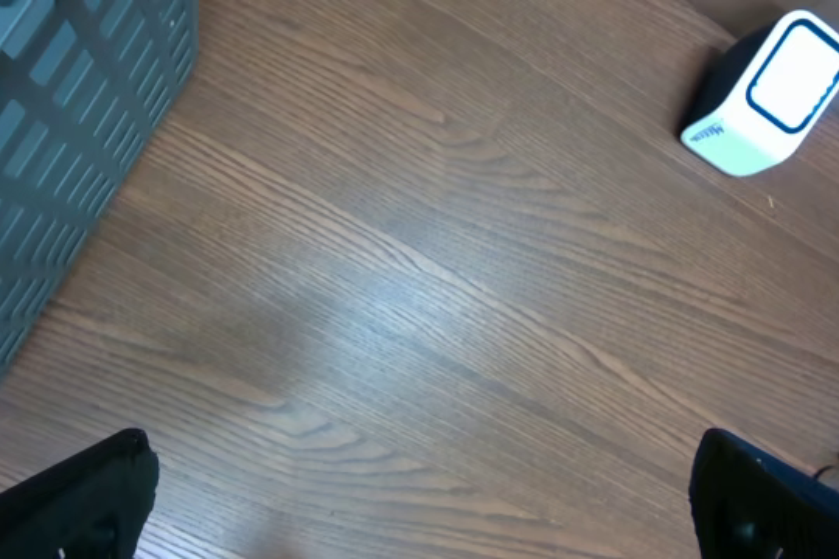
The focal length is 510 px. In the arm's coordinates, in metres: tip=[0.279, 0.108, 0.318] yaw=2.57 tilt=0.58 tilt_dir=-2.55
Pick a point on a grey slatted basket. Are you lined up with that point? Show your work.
Grey slatted basket: pixel (44, 79)
Spot straight below the gripper: (296, 348)
Error right in the picture ≈ -0.110 m
Error up in the picture ≈ 0.116 m
Picture right, in the arm's axes = (cos(yaw), sin(yaw)) = (cos(2.57), sin(2.57)) = (-0.841, 0.541)
Picture up, in the arm's axes = (-sin(yaw), cos(yaw)) = (-0.541, -0.841)
Move = error right × picture right + error up × picture up = -0.110 × (-0.841, 0.541) + 0.116 × (-0.541, -0.841) = (0.030, -0.157) m
New position = tip + move = (0.279, 0.108) + (0.030, -0.157) = (0.309, -0.049) m
Distance to move = √(0.030² + (-0.157)²) = 0.160 m
Lined up (within 0.02 m)? 0.160 ≥ 0.02, so no
